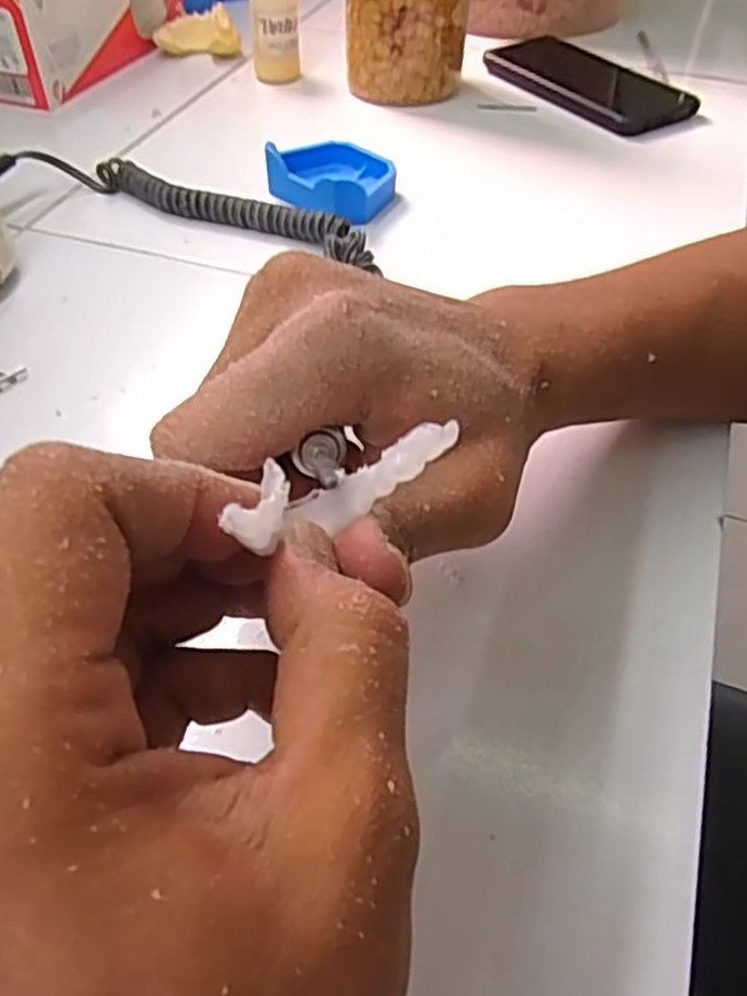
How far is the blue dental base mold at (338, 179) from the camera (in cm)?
46.3
